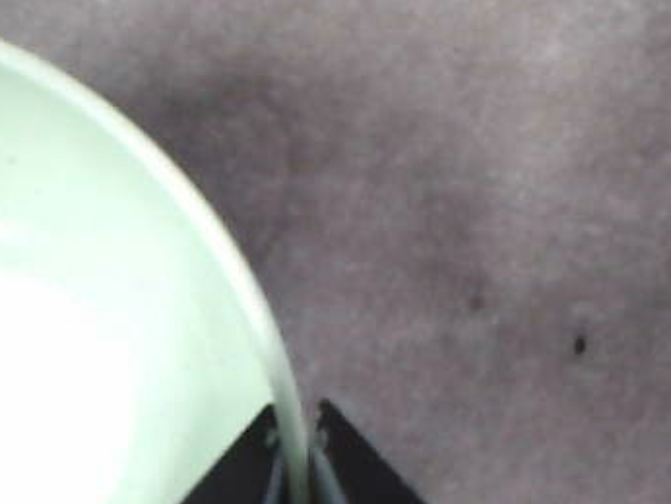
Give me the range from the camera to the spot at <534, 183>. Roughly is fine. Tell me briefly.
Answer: Estimated at 20 centimetres.
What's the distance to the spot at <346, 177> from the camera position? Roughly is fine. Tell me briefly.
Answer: About 21 centimetres from the camera.
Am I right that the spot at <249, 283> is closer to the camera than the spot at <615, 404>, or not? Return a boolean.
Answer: True
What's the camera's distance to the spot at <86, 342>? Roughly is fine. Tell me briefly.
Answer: 16 centimetres or so.
